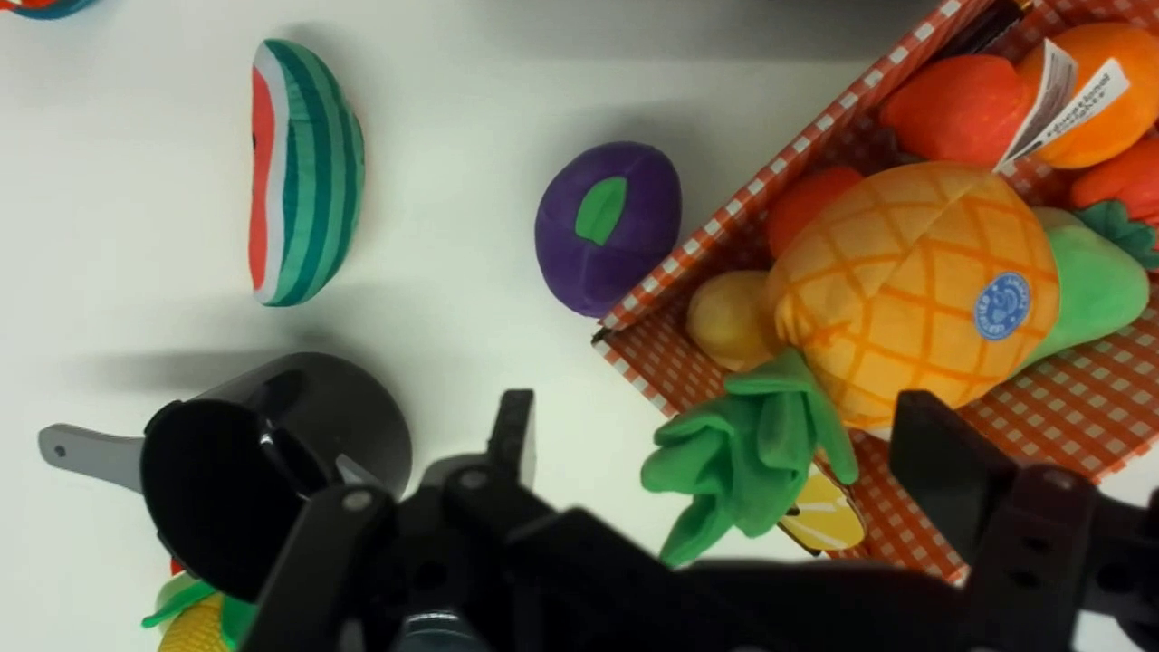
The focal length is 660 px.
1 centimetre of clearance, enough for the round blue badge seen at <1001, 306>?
no

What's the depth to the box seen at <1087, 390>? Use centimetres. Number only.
27.2

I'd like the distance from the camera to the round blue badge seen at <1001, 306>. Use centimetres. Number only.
21.1

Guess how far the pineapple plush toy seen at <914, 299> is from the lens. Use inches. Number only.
8.3

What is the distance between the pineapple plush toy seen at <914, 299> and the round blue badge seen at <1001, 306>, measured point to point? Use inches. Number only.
1.1

